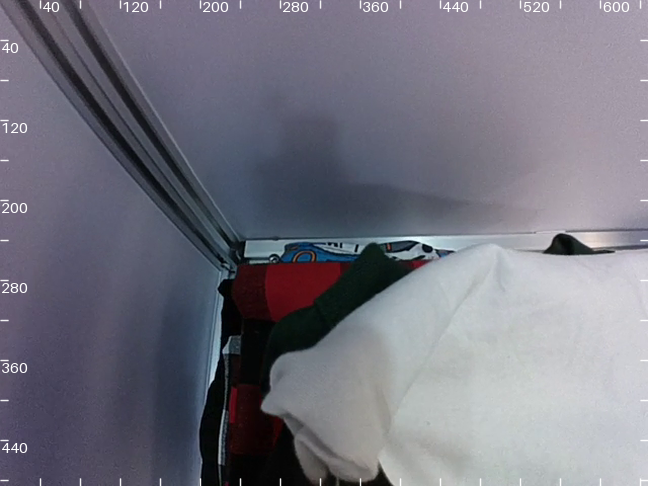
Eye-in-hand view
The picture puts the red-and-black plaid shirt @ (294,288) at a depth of 0.18 metres.
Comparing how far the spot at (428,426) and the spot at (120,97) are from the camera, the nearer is the spot at (428,426).
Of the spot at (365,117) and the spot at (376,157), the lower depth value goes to the spot at (365,117).
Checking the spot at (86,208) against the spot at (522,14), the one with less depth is the spot at (522,14).
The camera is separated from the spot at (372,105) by 0.21 metres.
